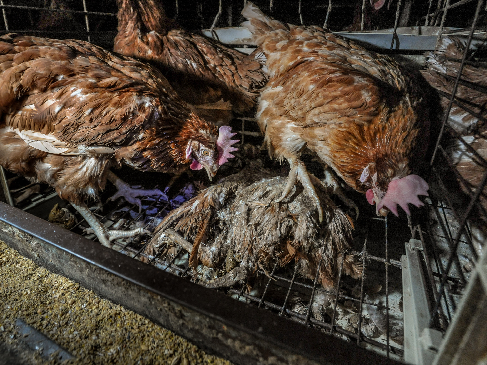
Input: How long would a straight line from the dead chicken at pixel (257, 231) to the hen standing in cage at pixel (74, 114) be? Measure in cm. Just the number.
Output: 24
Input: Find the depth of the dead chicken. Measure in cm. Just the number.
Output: 35
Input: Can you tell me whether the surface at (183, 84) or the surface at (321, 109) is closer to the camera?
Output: surface at (321, 109)
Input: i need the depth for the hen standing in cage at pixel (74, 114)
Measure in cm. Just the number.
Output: 36
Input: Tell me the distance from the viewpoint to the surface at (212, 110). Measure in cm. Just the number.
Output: 52
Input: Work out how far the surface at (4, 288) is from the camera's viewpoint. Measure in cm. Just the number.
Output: 28
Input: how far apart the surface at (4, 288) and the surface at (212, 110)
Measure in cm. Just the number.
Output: 36
